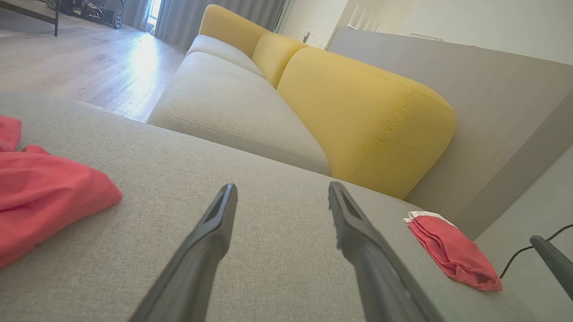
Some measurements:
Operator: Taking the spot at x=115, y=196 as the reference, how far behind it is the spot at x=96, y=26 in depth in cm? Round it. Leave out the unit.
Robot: 200
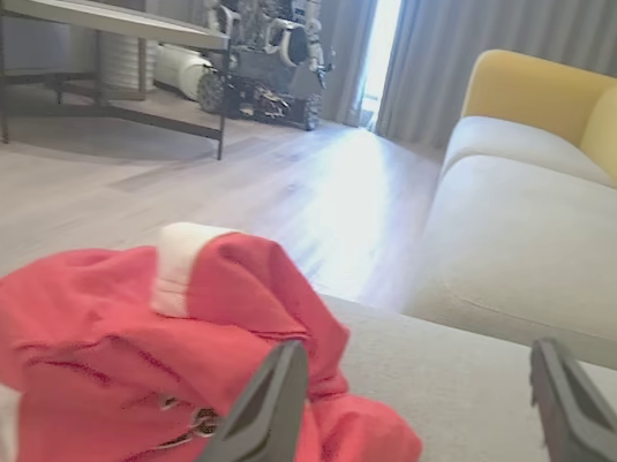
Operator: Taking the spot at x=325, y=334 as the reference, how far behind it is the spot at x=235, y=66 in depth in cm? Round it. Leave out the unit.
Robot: 312
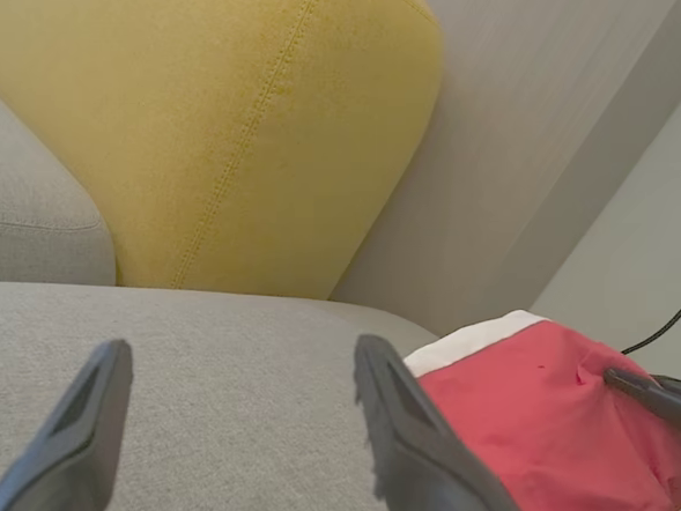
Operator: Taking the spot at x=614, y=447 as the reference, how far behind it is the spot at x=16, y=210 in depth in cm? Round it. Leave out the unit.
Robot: 9
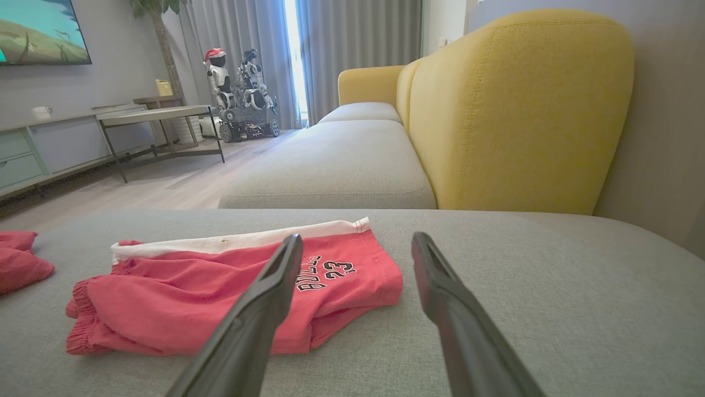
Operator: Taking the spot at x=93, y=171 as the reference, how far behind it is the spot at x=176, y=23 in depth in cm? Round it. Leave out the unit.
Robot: 76
